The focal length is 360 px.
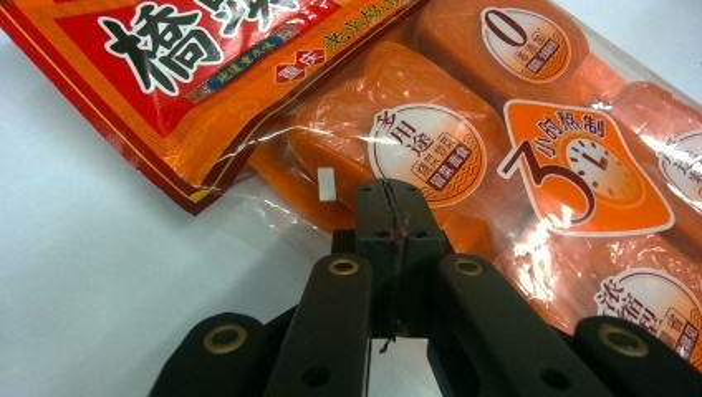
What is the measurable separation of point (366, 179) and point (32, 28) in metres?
0.11

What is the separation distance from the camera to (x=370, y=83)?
0.10 m

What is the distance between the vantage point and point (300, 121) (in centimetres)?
9.6

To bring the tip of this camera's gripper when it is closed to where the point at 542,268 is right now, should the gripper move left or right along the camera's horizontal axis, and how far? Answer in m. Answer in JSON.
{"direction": "right", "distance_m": 0.040}

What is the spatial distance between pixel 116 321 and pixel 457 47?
12.9 cm

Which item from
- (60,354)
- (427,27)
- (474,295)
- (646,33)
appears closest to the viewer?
(474,295)

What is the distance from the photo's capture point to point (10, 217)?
105 mm

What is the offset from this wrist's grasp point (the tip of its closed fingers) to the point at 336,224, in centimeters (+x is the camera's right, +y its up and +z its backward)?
(-1.3, 0.1, 1.5)

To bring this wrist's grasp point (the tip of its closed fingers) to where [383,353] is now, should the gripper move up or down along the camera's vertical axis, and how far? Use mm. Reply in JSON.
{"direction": "down", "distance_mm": 37}

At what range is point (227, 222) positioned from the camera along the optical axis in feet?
0.38

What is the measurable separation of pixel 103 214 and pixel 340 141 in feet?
0.25

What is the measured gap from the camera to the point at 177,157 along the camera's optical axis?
0.11m

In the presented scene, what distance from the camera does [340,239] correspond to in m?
0.09

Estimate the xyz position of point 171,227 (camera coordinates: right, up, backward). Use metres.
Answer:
(-0.056, -0.009, -0.111)

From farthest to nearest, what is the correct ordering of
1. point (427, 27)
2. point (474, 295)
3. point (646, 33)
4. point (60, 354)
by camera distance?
point (646, 33)
point (427, 27)
point (60, 354)
point (474, 295)

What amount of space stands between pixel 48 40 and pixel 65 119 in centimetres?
2.5

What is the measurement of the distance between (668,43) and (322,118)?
19.5 centimetres

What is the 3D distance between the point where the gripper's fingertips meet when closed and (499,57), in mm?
65

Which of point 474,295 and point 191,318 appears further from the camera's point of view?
point 191,318

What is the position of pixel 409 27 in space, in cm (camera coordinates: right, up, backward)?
(2.0, 5.8, -12.0)

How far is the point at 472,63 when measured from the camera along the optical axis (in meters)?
0.11

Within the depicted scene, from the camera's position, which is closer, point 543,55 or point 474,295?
point 474,295

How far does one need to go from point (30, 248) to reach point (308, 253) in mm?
80

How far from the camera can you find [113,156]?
0.12m

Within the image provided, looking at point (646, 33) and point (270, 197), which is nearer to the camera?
point (270, 197)

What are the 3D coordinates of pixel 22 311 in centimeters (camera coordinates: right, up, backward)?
(-8.9, -3.1, -9.7)

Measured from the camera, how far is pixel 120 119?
106 millimetres
